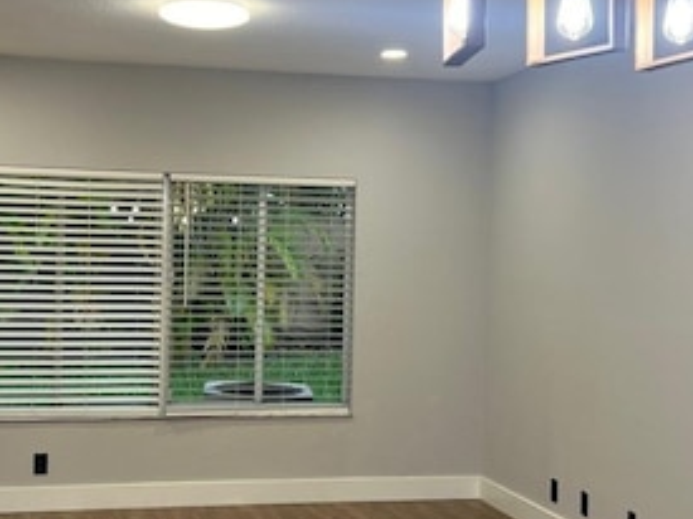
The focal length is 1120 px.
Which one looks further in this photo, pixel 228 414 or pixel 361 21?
pixel 228 414

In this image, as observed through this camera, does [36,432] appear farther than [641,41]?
Yes

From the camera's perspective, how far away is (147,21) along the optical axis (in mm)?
5200

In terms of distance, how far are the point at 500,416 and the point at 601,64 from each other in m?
2.24

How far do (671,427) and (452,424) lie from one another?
2.24 metres

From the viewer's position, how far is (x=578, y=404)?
5713 millimetres

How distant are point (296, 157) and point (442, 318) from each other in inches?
52.8

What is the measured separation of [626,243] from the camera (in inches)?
208

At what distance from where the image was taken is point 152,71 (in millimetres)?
6457

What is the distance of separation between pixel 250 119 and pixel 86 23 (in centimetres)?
150

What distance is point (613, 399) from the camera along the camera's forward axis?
5.35m

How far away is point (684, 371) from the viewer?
4.75 metres

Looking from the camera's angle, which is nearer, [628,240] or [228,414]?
[628,240]

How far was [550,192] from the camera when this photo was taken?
6.12m

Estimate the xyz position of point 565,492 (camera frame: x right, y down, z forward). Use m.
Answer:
(1.14, 1.21, 5.82)

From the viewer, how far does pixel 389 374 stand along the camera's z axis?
6.82 metres

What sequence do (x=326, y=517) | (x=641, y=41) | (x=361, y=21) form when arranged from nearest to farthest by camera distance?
(x=641, y=41)
(x=361, y=21)
(x=326, y=517)

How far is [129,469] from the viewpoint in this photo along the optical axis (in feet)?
21.1

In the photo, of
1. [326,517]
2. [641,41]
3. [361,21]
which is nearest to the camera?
[641,41]

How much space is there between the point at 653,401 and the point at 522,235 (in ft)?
5.59

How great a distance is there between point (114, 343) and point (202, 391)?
596 millimetres

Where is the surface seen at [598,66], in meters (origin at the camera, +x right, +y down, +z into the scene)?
(1.25, -0.96, 5.60)

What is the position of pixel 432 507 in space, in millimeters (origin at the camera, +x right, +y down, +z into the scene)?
(506, 1473, 6620)
